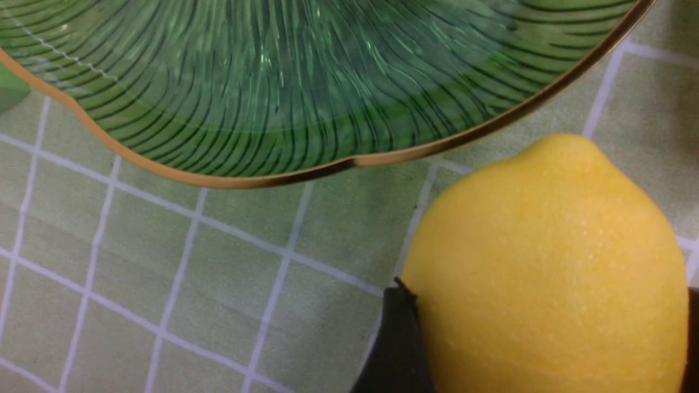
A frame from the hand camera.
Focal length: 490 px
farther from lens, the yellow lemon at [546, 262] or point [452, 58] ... point [452, 58]
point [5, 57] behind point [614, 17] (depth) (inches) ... 1.8
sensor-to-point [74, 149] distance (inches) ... 7.7
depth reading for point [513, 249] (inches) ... 3.6
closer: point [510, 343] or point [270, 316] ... point [510, 343]
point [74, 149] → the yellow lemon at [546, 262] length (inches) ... 7.2
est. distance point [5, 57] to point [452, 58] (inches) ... 5.6
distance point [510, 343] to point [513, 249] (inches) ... 0.7
